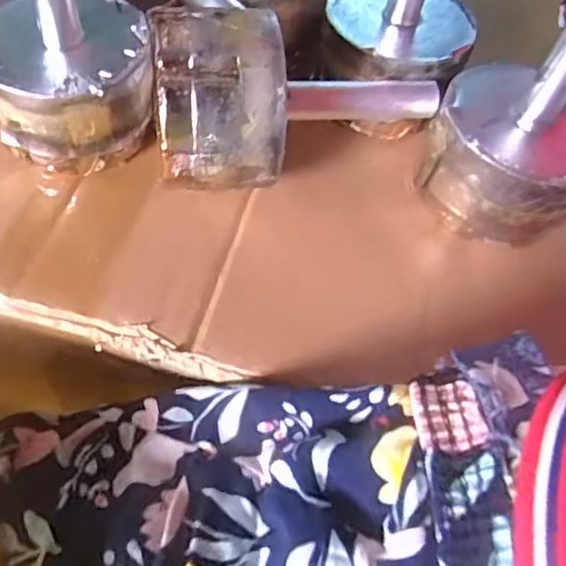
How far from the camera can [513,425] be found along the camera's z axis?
0.482ft

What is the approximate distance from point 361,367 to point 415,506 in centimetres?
6.0

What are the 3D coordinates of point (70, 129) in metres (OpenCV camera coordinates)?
(-0.074, -0.053, 0.200)

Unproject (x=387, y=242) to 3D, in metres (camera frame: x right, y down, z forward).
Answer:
(0.040, -0.016, 0.230)

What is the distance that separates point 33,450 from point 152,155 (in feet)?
0.381

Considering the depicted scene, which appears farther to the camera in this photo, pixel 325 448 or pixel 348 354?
pixel 348 354

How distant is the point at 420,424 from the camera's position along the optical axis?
154 mm

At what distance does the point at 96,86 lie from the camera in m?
0.190

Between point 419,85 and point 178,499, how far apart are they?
0.166m

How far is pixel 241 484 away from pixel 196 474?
1.4cm

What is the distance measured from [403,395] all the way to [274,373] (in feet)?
0.147

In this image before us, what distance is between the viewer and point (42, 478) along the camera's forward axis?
18.7cm

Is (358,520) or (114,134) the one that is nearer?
(358,520)

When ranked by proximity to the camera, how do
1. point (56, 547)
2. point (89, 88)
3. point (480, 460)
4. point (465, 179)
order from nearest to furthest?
1. point (480, 460)
2. point (56, 547)
3. point (89, 88)
4. point (465, 179)

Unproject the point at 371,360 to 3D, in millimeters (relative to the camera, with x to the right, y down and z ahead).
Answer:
(29, 25, 201)

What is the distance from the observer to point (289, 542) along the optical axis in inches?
5.88

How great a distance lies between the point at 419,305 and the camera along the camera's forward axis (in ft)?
0.715

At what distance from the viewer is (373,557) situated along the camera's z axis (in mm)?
142

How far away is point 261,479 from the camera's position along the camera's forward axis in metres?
0.174

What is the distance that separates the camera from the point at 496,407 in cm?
15.0

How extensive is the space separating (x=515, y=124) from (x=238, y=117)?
102 millimetres

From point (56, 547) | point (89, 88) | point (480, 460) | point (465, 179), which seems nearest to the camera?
point (480, 460)

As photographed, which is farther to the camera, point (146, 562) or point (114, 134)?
point (114, 134)
